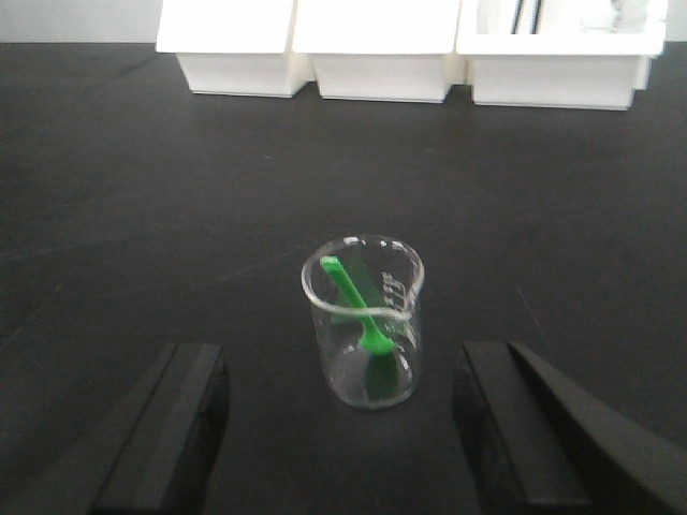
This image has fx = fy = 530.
Q: Looking at this photo, is the spot at pixel [584, 469] or the spot at pixel [582, 30] farther from where the picture was taken? Format: JSON
A: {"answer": "spot at pixel [582, 30]"}
Q: Please determine whether the spot at pixel [681, 114] is closer to the camera than the spot at pixel [627, 381]. Format: JSON
A: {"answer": false}
Q: How far apart, point to point, are the spot at pixel [180, 21] and the spot at pixel [582, 30]? Give it in cm. Format: JSON
A: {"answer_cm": 40.5}
Q: What's the as-the-crow-flies distance from the spot at pixel [584, 469] to the spot at pixel [681, 114]? Give it in cm. Format: JSON
A: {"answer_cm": 44.3}
Q: how much behind the spot at pixel [81, 324] is the spot at pixel [180, 21]
Give it in cm. Format: JSON
A: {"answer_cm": 28.0}
